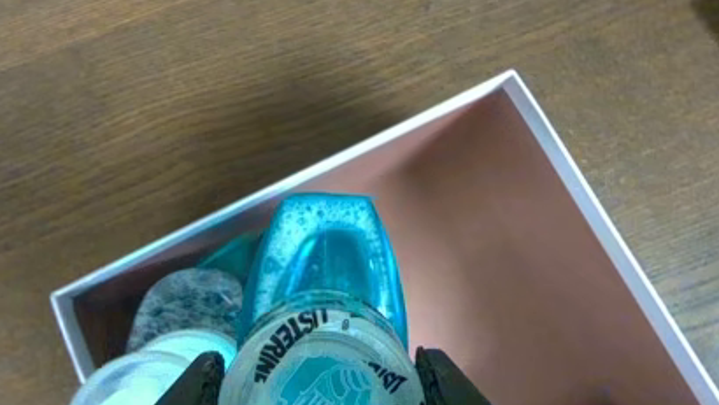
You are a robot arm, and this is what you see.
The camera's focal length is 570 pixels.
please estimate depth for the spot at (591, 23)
335 mm
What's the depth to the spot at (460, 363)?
291 mm
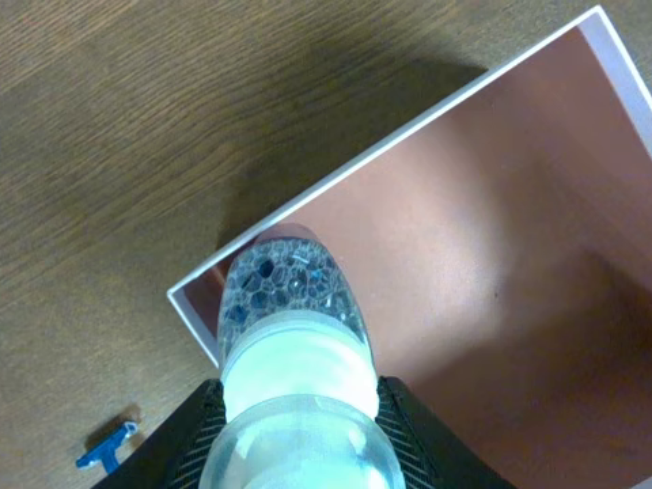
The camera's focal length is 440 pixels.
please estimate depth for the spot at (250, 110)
250 mm
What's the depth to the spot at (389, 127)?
254 mm
